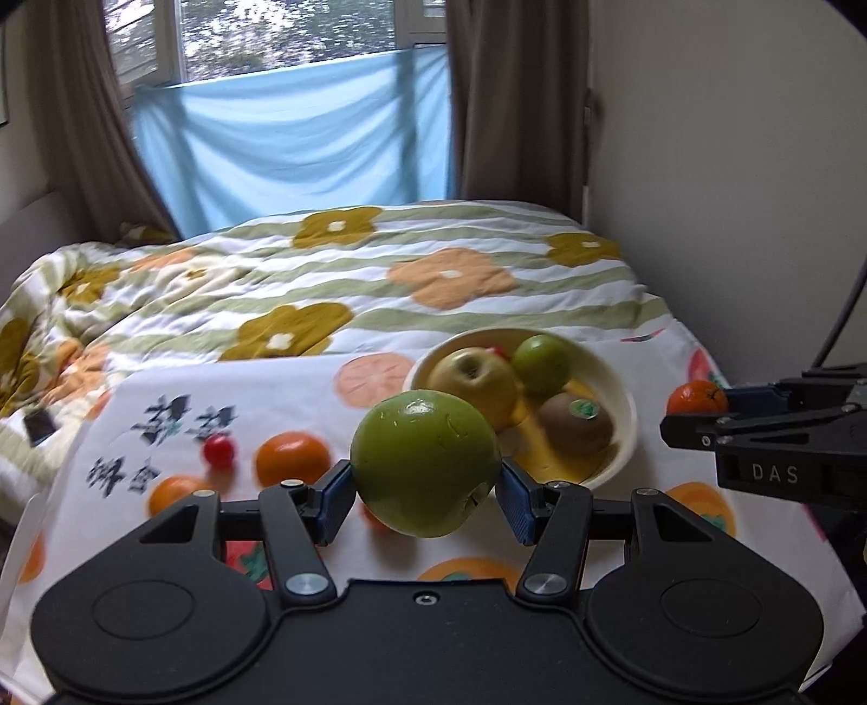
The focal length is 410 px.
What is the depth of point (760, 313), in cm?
64.9
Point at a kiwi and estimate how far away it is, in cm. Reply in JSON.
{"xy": [576, 424], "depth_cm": 29.2}
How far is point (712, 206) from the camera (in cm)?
73.4
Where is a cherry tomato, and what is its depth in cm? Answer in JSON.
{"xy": [218, 451], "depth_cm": 30.4}
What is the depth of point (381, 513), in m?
0.127
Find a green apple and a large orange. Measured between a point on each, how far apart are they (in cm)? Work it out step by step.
Green apple: at (422, 454), depth ≈ 11.9 cm
Large orange: at (293, 454), depth ≈ 27.3 cm
Offset across the image ≈ 9.9 cm
Depth offset = 27.3 − 11.9 = 15.4 cm
Total distance = √(offset across the image² + depth offset²) = √(9.9² + 15.4²) = 18.3 cm
